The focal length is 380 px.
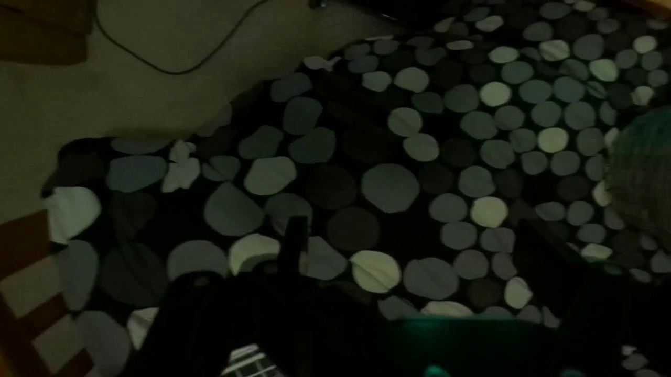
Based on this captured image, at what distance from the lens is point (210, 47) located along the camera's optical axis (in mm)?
1263

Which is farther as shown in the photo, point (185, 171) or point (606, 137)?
point (185, 171)

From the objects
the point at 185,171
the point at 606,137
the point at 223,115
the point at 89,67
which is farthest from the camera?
the point at 89,67

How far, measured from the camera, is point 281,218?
0.599 m

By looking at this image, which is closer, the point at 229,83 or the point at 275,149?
the point at 275,149

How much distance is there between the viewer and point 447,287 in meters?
0.626

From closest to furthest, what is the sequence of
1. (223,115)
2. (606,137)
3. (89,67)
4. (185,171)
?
(606,137) < (185,171) < (223,115) < (89,67)

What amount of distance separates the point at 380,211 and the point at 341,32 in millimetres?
848

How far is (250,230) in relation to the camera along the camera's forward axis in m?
0.608

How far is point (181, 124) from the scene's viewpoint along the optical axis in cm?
130.9

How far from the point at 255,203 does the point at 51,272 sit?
351 millimetres

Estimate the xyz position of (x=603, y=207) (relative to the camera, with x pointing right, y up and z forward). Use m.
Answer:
(0.416, -0.026, 0.603)

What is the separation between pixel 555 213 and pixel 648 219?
0.376 feet

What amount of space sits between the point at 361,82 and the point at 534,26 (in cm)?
29.6

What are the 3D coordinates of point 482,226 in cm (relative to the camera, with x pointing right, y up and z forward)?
(22.7, -5.7, 60.7)

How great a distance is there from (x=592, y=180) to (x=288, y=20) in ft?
3.322

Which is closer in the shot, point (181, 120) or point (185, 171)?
point (185, 171)

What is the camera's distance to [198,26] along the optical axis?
1.250 meters

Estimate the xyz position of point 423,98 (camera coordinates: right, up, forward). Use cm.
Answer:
(13.8, 14.9, 62.3)

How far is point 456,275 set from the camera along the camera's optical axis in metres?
0.623

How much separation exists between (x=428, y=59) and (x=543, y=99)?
19.4 cm

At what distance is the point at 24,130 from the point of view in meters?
1.312

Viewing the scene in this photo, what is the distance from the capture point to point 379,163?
0.600 metres
